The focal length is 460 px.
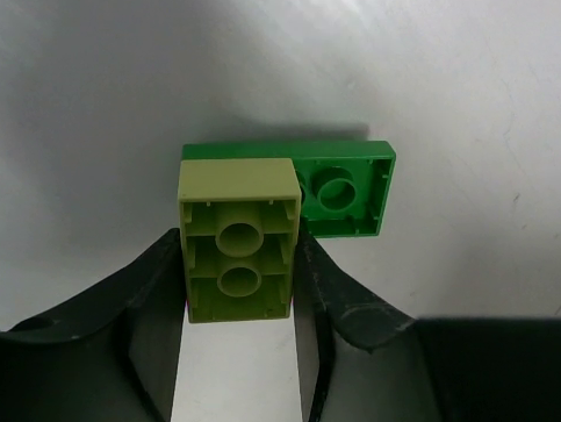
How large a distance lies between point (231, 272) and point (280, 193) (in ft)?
0.10

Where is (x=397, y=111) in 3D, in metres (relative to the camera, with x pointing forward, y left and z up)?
(0.147, -0.038, 0.032)

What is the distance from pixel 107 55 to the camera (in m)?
0.12

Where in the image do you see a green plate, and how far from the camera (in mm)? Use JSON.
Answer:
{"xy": [342, 188], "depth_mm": 146}

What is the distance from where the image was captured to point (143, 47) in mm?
119

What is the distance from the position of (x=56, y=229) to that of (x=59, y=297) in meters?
0.03

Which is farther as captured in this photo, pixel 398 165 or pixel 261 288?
pixel 398 165

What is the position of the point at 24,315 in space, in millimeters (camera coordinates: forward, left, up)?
(170, 98, -40)

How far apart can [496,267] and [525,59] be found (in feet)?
0.32

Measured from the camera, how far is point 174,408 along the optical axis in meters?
0.23

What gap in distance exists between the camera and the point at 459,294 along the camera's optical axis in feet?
0.70

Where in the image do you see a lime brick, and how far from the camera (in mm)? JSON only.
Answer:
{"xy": [239, 255], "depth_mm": 126}

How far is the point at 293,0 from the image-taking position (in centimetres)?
12.0

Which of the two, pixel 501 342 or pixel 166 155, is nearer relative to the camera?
pixel 501 342

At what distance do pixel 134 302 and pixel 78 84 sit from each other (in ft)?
0.23

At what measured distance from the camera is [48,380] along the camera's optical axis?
0.05m

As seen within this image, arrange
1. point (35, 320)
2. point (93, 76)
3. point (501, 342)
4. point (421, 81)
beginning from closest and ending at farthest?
point (501, 342) → point (35, 320) → point (93, 76) → point (421, 81)

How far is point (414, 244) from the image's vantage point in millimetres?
188

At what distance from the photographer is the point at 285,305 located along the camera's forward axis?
14.1 cm
